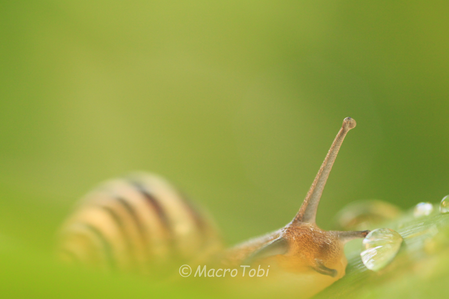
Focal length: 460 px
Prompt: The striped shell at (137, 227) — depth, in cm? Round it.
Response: The camera is 5 cm from the striped shell at (137, 227).

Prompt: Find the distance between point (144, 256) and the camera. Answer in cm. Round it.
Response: It's roughly 5 cm from the lens.

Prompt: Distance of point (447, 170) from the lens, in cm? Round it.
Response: Point (447, 170) sits about 7 cm away.

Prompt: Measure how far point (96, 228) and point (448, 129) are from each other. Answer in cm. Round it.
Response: Just about 5 cm.

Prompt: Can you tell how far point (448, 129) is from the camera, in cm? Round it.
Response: About 7 cm from the camera.

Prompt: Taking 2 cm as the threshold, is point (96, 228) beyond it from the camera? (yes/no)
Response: Yes.

